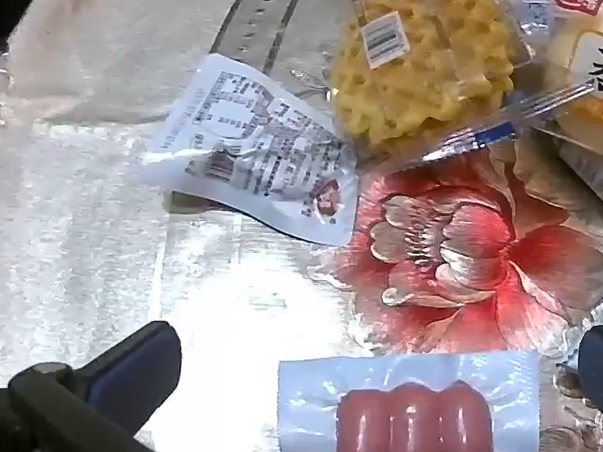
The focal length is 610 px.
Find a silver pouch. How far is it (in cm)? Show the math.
Pixel: (253, 151)
Endpoints: (169, 113), (357, 183)
Apparent span = √((357 - 169)² + (183 - 113)²) = 201 px
True span ≈ 8.5 cm
Depth = focal length × true span / apparent span = 610 × 8.5 / 201 = 25.8 cm
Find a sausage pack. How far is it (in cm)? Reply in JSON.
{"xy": [412, 424], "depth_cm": 19.4}
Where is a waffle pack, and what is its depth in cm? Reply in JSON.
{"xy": [423, 65], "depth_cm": 23.1}
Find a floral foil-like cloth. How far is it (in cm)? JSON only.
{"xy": [88, 109], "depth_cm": 28.0}
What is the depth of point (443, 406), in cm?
20.0
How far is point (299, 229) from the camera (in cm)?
24.6
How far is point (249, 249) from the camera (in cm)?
24.3
